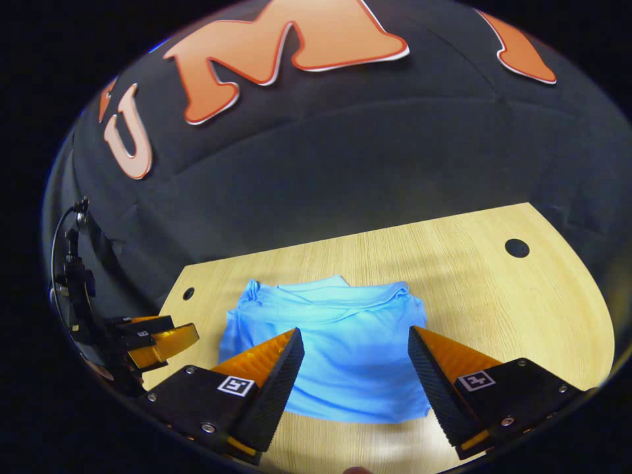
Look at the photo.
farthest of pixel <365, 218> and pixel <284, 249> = pixel <284, 249>
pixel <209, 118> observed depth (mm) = 257
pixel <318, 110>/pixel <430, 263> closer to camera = pixel <318, 110>
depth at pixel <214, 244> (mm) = 534
